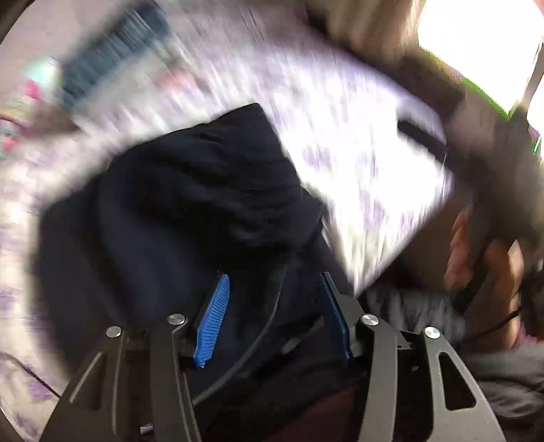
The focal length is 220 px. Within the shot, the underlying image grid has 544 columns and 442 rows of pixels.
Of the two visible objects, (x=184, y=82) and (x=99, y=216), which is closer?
(x=99, y=216)

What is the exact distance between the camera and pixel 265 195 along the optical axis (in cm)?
17.2

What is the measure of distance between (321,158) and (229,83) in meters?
0.251

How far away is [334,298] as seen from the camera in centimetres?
8.9

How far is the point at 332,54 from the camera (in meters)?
0.598

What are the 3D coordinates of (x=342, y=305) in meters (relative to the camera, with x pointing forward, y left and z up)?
(0.083, -0.030, -0.035)

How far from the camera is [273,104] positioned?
334mm

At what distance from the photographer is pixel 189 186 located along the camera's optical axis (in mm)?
165

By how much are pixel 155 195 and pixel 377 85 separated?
673 mm

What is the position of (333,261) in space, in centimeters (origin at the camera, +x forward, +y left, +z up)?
(18.9, -5.5, -3.6)

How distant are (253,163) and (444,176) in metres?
0.389

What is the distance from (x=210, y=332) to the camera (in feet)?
0.253

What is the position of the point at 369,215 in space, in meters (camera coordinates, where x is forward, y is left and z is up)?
(0.240, -0.115, 0.007)

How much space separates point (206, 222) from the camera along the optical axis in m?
0.166

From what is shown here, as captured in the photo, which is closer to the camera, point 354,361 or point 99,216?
point 354,361

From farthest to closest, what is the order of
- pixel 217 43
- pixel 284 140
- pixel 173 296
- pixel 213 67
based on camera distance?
pixel 217 43 > pixel 213 67 > pixel 284 140 > pixel 173 296

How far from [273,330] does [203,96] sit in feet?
1.178

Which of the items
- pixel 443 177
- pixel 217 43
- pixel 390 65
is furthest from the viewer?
pixel 390 65

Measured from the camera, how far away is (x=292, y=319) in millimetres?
157

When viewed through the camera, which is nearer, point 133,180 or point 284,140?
point 133,180

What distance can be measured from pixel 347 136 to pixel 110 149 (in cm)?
35.4

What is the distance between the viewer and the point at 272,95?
0.354 metres

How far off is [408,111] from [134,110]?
0.638m
